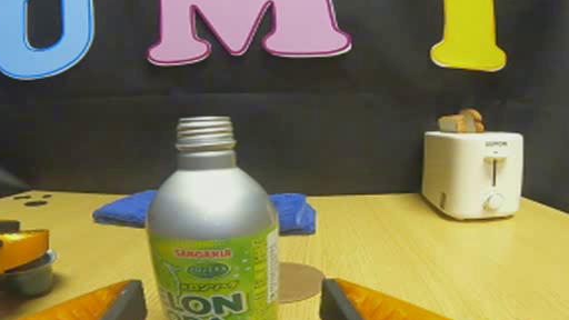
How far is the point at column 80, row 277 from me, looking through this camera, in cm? about 31.2 cm
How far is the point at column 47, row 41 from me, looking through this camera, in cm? about 55.7 cm
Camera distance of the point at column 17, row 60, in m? about 0.545 m
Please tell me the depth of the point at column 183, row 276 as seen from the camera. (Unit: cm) about 15.0 cm
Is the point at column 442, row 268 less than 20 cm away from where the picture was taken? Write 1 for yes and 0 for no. 0
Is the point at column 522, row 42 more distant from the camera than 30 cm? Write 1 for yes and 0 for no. 1
